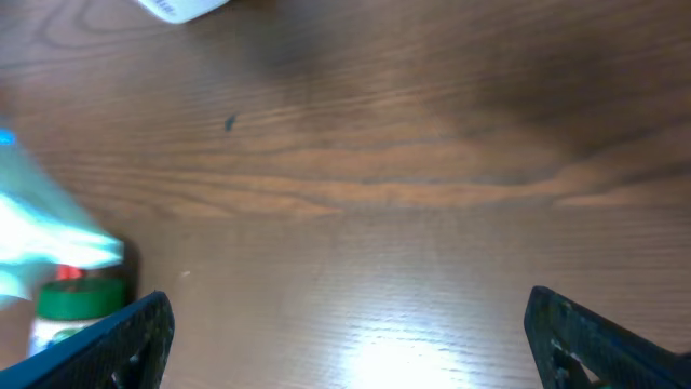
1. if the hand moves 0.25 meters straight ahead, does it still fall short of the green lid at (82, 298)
No.
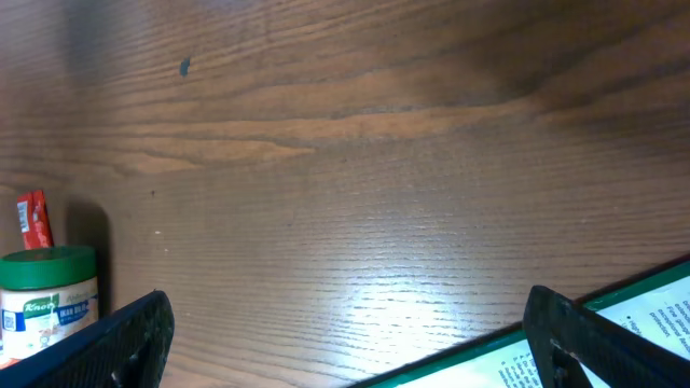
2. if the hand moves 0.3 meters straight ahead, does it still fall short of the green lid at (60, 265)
No.
